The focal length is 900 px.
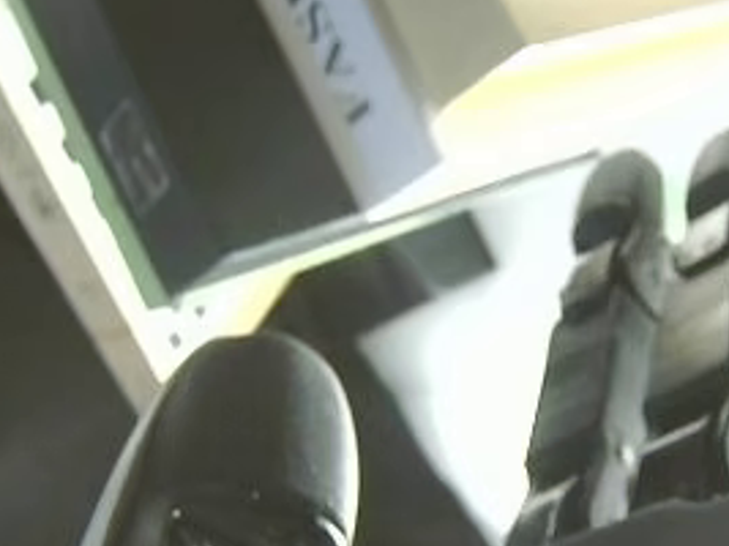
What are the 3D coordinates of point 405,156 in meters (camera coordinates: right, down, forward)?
(0.010, -0.026, 0.215)

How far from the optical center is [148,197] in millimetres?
229

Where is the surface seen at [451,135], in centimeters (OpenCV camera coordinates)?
(2.0, -3.1, 20.9)

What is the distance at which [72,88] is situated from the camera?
238mm

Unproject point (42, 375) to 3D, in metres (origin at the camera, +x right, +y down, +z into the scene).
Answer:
(-0.333, 0.114, 1.073)

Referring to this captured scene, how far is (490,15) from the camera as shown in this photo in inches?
7.35

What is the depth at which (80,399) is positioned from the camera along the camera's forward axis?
107.8cm

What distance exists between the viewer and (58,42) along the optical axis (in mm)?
236

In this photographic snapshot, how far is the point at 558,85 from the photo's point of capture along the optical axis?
22.8 centimetres

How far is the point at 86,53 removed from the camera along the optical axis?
22.9cm

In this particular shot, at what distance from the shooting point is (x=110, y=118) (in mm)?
229

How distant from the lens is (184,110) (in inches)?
8.69
